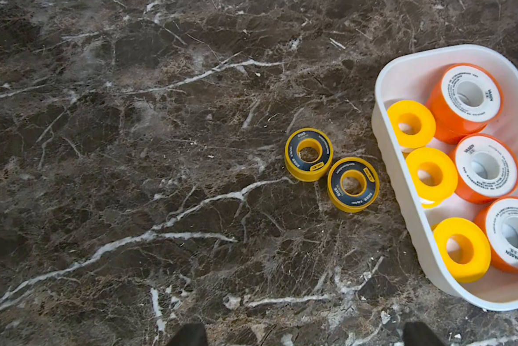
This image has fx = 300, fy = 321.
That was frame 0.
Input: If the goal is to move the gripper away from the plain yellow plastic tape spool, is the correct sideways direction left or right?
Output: left
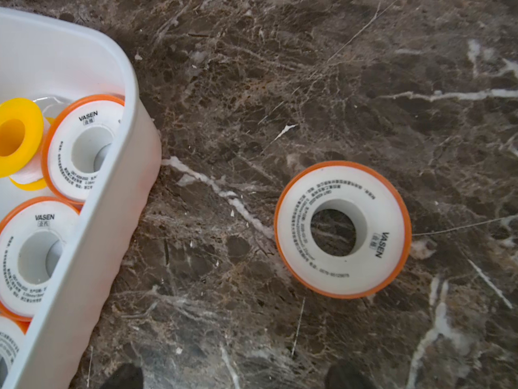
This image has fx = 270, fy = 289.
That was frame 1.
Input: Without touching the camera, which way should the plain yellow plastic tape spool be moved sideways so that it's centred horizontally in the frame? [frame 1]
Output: right
